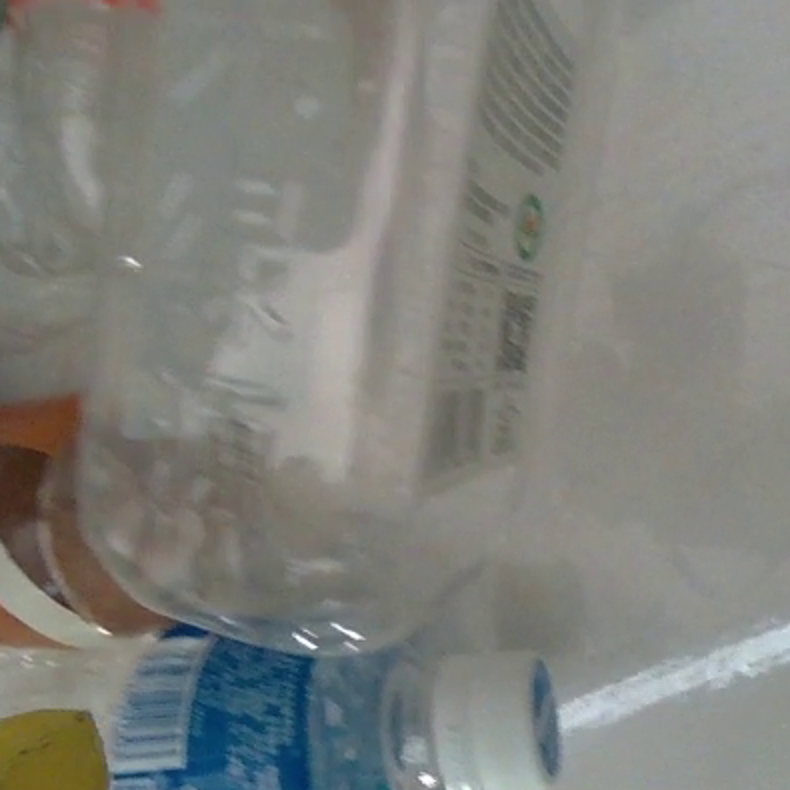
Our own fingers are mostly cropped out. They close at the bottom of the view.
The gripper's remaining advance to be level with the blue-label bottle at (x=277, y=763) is 0.04 m.
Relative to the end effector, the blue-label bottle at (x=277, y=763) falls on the left.
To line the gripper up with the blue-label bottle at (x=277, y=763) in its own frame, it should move 0.04 m to the left and 0.05 m down.
